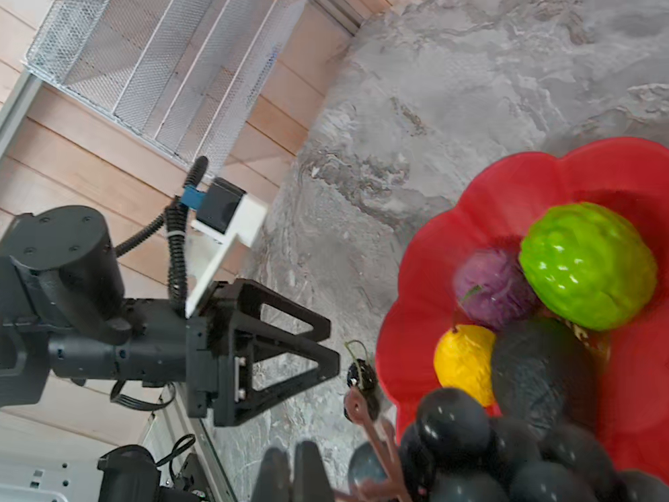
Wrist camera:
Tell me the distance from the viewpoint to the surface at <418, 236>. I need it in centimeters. Around 42 centimeters.
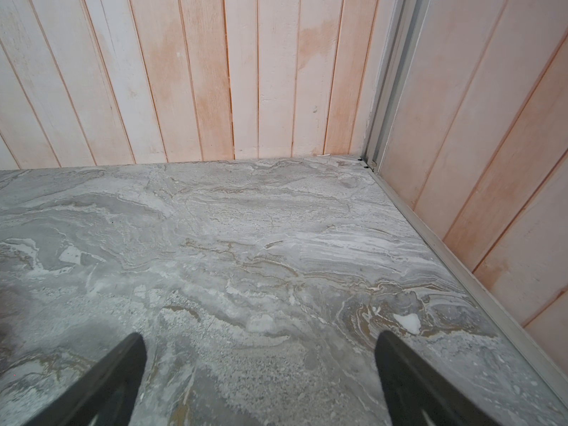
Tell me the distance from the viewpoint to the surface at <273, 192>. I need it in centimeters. Around 37 centimeters.
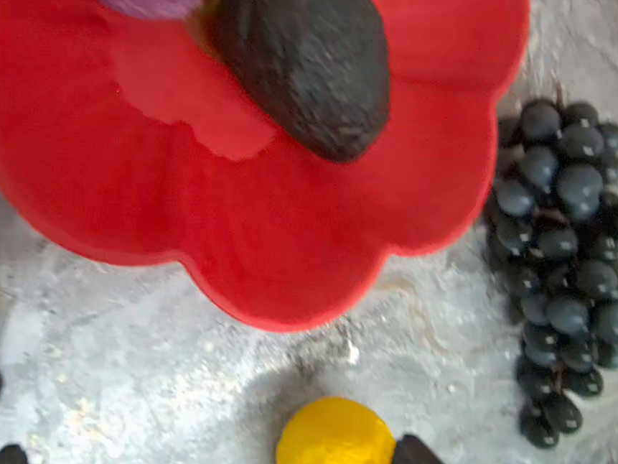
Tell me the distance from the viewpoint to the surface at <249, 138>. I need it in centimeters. Around 22 centimeters.
